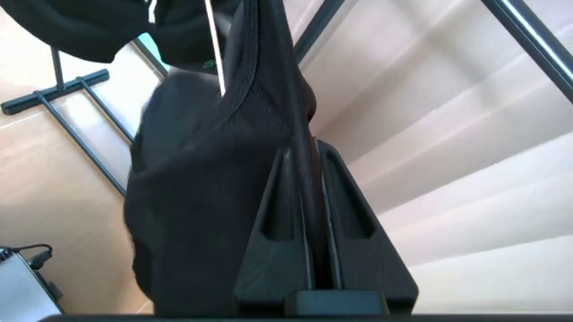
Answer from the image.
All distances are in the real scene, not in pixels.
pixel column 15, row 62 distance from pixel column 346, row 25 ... 130.8 centimetres
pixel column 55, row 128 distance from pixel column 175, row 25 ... 81.5 centimetres
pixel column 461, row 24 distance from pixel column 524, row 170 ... 29.9 centimetres
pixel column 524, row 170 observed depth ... 54.5 centimetres
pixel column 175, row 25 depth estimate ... 63.8 centimetres
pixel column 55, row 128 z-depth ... 110.8 centimetres
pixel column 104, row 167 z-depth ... 112.2 centimetres
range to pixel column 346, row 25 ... 60.8 centimetres
